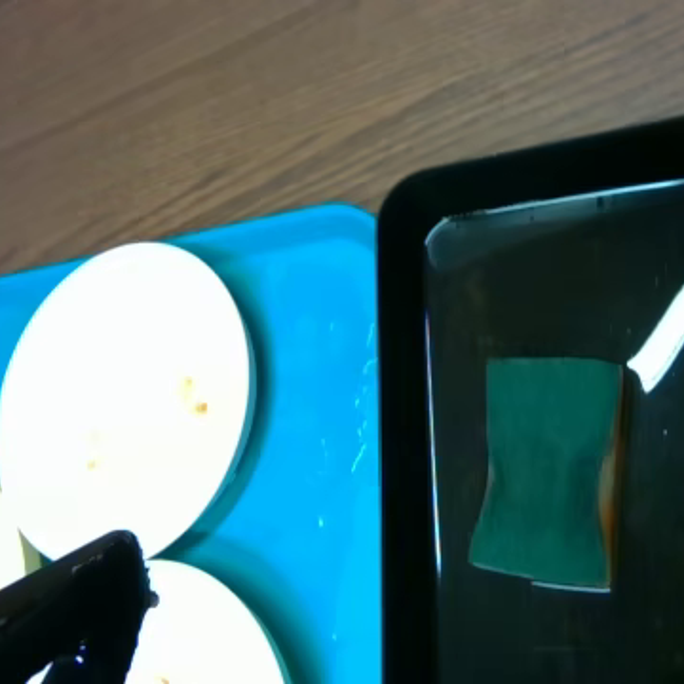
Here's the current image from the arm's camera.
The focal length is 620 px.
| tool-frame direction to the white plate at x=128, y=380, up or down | Down. |
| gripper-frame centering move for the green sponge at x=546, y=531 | 4.3 centimeters to the right / 10.3 centimeters down. |
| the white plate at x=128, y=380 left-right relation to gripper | Left. |
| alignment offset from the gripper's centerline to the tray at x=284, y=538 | 8.0 centimeters to the left / 15.4 centimeters down. |
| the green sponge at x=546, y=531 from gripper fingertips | 16.6 centimeters. |
